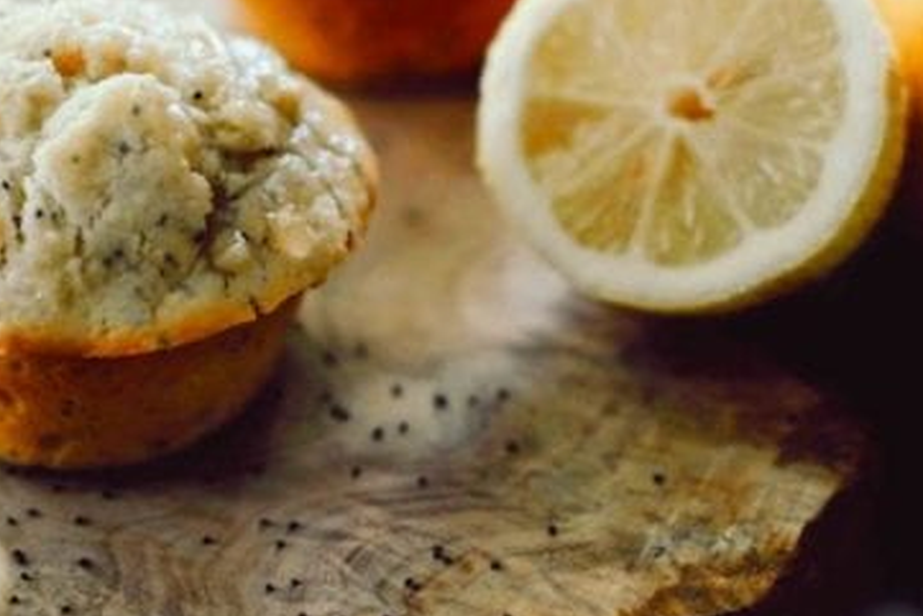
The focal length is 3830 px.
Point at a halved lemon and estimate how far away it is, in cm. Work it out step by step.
Position in the image: (691, 108)
Edge pixels: (497, 195), (880, 21)
Size in pixels = sqrt((880 - 497)^2 + (195 - 21)^2) = 421 px
Actual size: about 6.1 cm
Distance from the camera = focal length * actual size / size in pixels = 3830 * 6.1 / 421 = 55.5 cm
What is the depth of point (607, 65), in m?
0.554
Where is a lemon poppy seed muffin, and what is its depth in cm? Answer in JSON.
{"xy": [93, 223], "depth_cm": 52.2}
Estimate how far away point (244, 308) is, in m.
0.526
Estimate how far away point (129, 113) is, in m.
0.526
